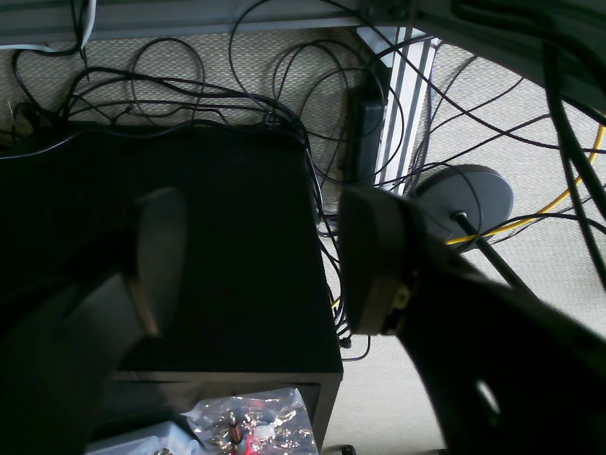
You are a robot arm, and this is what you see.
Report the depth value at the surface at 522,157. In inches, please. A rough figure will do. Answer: 28 in
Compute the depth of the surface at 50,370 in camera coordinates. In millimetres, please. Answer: 60 mm
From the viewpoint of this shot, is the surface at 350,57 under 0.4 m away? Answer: no
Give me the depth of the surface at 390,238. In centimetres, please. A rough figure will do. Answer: 8 cm
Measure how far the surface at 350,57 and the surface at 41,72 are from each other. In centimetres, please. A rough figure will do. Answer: 52 cm
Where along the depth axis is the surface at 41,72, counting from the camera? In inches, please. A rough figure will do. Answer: 21 in
